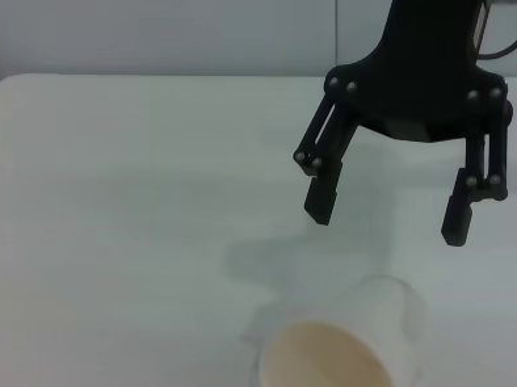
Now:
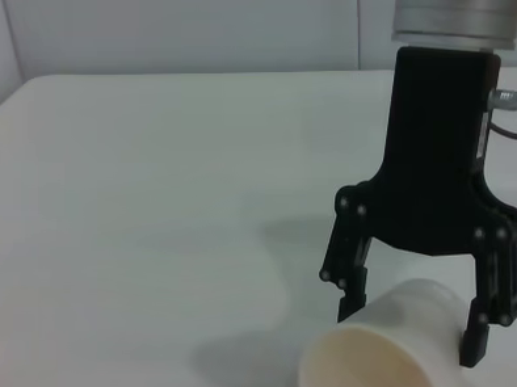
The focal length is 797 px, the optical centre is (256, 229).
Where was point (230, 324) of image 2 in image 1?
[195, 319]
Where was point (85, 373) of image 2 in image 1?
[46, 363]
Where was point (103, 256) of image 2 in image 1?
[70, 250]
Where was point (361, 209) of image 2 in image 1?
moved
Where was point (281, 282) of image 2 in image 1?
[248, 280]
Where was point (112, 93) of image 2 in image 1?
[89, 93]
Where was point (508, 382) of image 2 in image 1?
[467, 381]
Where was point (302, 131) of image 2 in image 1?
[277, 136]
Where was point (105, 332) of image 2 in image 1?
[69, 324]
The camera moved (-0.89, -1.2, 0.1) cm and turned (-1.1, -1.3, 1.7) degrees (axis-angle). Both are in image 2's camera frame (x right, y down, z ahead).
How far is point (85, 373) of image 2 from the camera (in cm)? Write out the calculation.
In image 1: (46, 363)
Lens distortion: small
Without the rotation = (46, 363) rotated by (1.1, 1.3, -1.7) degrees = (70, 352)
Shift in y = 352 - 373 = -21 px
Pixels from centre = 352 - 229 = 123 px
Depth = (focal length × move down - pixels from centre × move ahead) / shift = (797 × (-1.2) - 123 × 0.1) / (-21) = (-956.4 - 12.3) / (-21) = -968.7 / (-21) = 46.1 cm
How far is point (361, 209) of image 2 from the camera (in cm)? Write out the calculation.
In image 1: it moved, so can't triangulate
Depth by eye ≈ 39.7 cm
